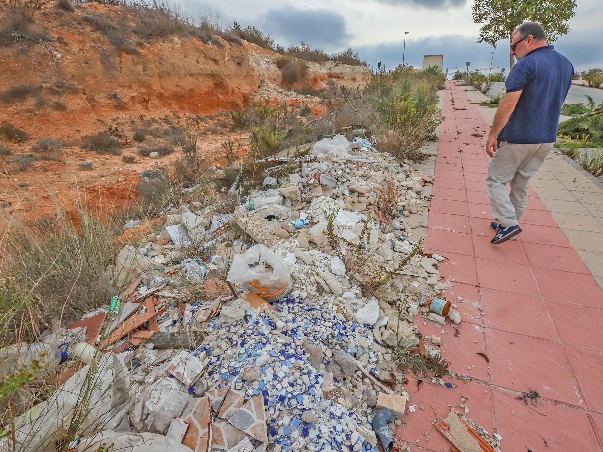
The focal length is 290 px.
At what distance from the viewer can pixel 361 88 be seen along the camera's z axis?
590 inches

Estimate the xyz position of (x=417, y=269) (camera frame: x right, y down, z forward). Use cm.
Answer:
(106, 39, 256)

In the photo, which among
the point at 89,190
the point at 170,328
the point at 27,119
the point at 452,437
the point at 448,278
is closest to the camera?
the point at 452,437

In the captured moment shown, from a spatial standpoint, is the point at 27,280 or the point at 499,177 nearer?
the point at 27,280

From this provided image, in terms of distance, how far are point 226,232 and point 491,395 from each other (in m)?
2.52

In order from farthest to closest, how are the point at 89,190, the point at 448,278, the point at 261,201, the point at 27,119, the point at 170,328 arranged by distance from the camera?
1. the point at 27,119
2. the point at 89,190
3. the point at 261,201
4. the point at 448,278
5. the point at 170,328

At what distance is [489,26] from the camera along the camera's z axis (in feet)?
41.3

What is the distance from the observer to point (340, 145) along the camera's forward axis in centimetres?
488

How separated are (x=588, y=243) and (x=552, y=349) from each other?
1713mm

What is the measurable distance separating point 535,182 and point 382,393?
14.2 feet

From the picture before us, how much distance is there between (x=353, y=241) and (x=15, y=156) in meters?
8.72

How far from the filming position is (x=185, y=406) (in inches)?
54.7

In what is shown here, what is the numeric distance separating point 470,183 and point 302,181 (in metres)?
2.56

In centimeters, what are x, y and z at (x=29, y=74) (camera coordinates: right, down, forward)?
(-804, -451, 890)

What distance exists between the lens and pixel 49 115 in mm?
8838

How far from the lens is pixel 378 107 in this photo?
254 inches

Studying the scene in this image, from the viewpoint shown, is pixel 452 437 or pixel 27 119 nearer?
pixel 452 437

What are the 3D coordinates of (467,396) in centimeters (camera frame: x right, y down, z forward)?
(96, 99, 161)

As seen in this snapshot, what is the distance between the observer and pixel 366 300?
2194mm

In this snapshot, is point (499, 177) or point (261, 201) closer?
point (499, 177)

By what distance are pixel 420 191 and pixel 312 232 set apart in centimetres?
209

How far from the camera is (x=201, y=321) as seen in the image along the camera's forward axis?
182 centimetres

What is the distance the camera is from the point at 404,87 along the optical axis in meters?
7.23
